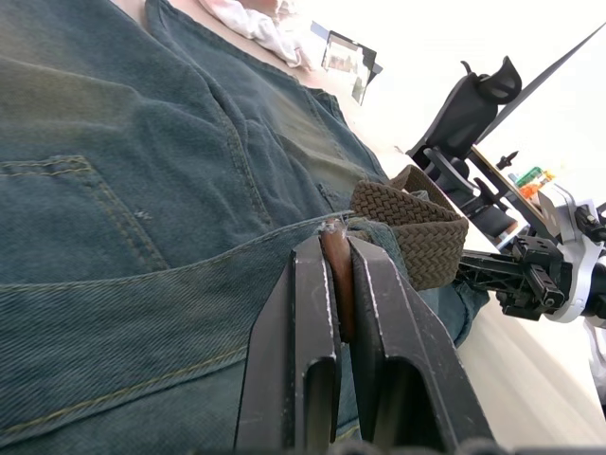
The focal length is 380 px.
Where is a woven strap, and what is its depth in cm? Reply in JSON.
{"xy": [430, 232], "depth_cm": 19.8}
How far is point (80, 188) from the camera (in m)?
0.16
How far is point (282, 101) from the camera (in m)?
0.41
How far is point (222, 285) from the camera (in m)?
0.16
